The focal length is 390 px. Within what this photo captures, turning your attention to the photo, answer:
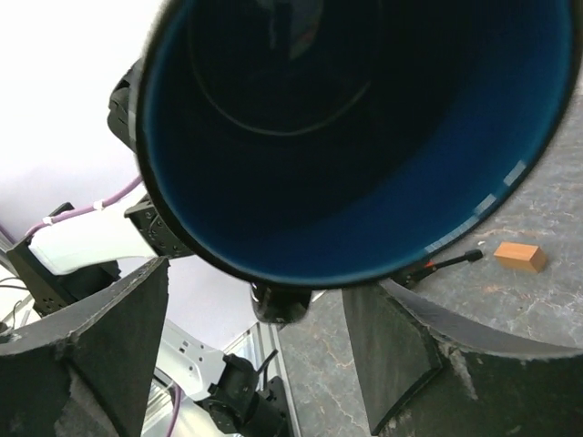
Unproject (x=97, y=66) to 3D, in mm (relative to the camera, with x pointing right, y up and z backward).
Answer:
(-351, 277, -685)

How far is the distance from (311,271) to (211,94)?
78 mm

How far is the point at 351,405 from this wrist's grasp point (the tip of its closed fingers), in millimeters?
479

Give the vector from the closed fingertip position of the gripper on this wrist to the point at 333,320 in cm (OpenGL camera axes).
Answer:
(8.9, -16.8, -57.0)

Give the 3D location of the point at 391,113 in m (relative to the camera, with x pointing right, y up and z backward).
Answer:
(0.033, 0.035, -0.135)

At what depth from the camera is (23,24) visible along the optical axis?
0.643 meters

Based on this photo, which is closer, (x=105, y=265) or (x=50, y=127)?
(x=105, y=265)

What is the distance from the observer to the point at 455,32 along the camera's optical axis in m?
0.107

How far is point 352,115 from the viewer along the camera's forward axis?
0.148 m

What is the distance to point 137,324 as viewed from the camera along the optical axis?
0.105 m

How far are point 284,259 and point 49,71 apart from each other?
0.766m

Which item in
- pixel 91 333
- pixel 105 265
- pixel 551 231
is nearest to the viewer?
pixel 91 333

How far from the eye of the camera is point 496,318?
50.4cm

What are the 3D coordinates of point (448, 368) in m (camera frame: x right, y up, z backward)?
(0.026, -0.025, -0.067)

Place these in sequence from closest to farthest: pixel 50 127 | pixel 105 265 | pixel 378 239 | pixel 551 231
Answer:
pixel 378 239
pixel 105 265
pixel 551 231
pixel 50 127

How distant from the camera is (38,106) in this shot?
69.0 cm

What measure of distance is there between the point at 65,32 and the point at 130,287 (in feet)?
2.441

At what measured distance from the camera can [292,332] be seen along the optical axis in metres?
0.774

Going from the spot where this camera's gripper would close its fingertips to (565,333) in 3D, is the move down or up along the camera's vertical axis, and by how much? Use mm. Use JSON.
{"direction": "down", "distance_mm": 104}

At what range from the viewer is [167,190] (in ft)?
0.264

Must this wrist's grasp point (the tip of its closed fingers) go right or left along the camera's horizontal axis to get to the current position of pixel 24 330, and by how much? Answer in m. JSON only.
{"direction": "left", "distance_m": 0.041}

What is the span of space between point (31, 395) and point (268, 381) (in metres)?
0.706

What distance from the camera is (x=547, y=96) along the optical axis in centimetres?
8.8

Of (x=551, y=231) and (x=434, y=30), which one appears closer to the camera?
(x=434, y=30)

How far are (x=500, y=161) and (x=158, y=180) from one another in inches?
3.20

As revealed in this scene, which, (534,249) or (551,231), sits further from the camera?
(551,231)
